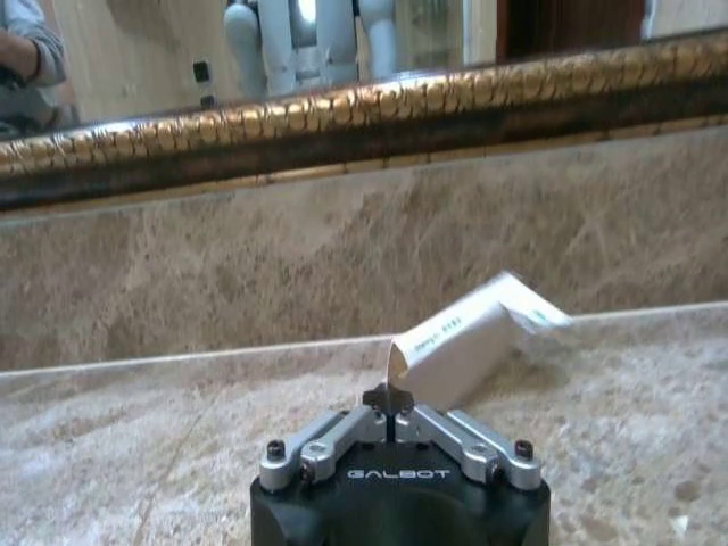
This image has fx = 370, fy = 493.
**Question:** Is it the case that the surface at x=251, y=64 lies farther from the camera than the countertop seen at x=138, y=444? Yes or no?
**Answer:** yes

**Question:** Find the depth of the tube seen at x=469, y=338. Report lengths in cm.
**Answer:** 27 cm from the camera.

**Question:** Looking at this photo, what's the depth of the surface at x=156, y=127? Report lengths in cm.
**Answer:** It's about 32 cm away.

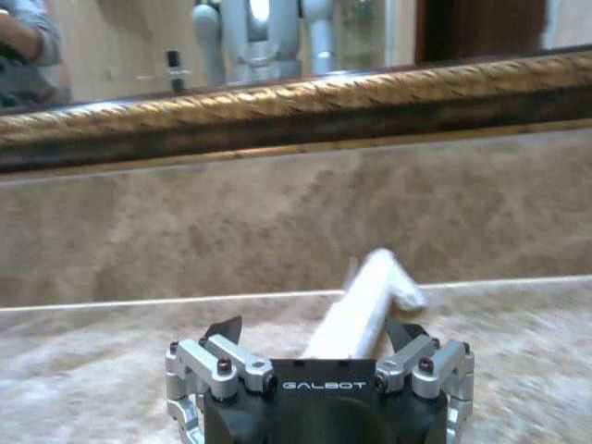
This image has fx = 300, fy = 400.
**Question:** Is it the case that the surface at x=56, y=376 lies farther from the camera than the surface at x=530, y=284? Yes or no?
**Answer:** no

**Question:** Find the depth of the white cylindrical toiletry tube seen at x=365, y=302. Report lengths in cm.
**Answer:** 25 cm from the camera.

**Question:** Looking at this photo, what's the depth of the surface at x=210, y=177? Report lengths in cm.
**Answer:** It's about 33 cm away.

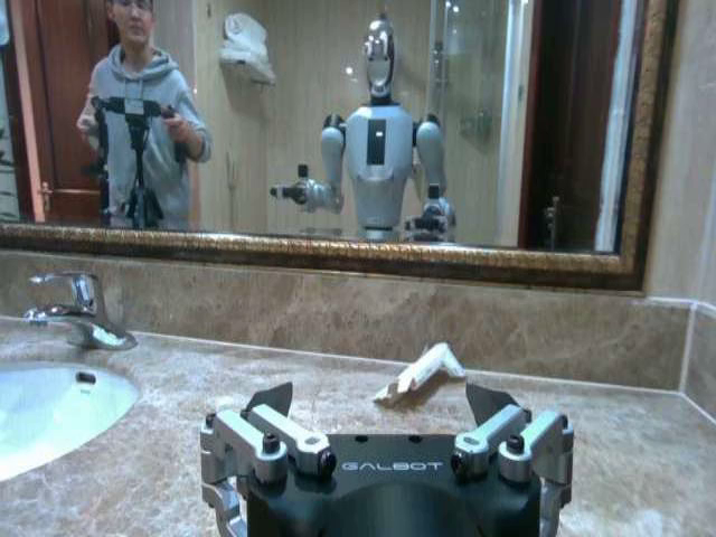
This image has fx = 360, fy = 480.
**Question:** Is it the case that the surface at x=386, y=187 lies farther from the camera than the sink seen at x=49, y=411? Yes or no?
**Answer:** yes

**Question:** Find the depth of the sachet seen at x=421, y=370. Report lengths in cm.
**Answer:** 58 cm from the camera.

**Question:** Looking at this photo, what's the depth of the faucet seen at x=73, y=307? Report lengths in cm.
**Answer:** It's about 70 cm away.

